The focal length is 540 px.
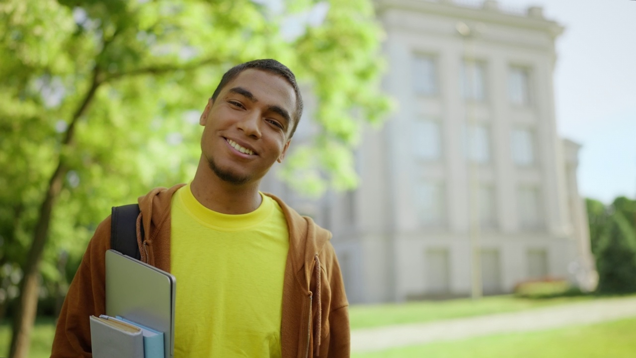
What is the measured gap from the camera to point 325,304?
1.55 m

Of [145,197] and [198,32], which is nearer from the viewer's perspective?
[145,197]

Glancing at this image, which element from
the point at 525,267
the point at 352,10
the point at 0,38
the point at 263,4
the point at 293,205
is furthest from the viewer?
the point at 293,205

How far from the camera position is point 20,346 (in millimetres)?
7312

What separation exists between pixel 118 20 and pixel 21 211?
34.6ft

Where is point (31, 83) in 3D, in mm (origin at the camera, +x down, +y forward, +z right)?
(-1656, 9477, -4995)

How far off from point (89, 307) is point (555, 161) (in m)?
30.8

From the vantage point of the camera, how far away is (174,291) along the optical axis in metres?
1.21

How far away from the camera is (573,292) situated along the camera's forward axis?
18.7 metres

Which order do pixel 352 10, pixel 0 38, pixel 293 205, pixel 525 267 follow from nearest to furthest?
1. pixel 0 38
2. pixel 352 10
3. pixel 525 267
4. pixel 293 205

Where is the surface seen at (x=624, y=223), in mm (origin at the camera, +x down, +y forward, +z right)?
(1575, 19062, 10727)

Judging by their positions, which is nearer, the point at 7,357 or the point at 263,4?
the point at 263,4

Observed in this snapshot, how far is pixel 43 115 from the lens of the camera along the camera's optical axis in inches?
335

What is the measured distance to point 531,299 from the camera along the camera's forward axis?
1872 centimetres

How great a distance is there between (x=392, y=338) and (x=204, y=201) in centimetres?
973

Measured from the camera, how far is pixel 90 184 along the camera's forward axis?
29.3 feet

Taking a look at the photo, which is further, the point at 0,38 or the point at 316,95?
the point at 316,95

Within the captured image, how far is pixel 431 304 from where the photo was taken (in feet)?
63.2

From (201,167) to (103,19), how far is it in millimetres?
4127

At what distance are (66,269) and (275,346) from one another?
71.6 ft

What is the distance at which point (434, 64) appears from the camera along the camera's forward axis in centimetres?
2847

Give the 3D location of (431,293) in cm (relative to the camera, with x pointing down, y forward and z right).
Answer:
(541, 2584, 537)

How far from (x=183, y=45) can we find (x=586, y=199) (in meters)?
34.1
